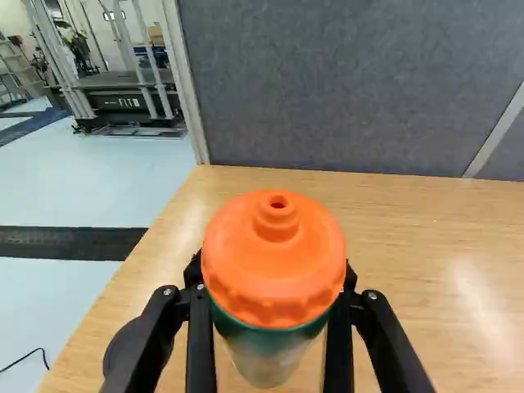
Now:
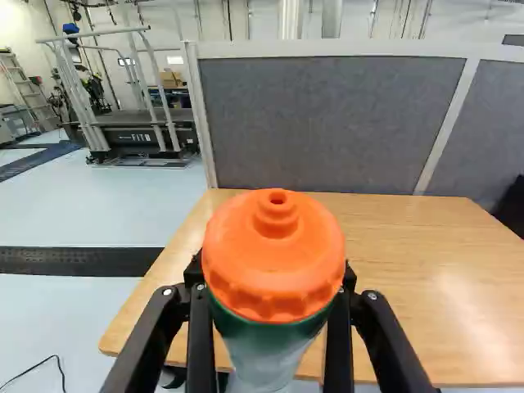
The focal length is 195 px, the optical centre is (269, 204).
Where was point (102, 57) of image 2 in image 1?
[86, 12]
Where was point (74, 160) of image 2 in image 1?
[60, 130]
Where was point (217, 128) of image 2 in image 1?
[204, 78]
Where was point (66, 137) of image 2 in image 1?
[51, 104]
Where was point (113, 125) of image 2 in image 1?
[97, 89]
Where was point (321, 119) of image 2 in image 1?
[356, 63]
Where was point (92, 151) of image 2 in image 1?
[78, 119]
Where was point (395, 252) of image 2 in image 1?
[459, 266]
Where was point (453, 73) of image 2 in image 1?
out of view
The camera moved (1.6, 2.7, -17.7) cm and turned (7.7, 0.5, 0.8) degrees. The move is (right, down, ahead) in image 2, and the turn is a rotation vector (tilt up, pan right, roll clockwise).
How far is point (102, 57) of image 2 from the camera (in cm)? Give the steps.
Same point in image 1: (86, 12)
Lens distortion: too large to triangulate
Depth ≈ 477.0 cm
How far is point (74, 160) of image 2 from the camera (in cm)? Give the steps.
Same point in image 1: (60, 130)
Lens distortion: too large to triangulate
Depth ≈ 298.5 cm
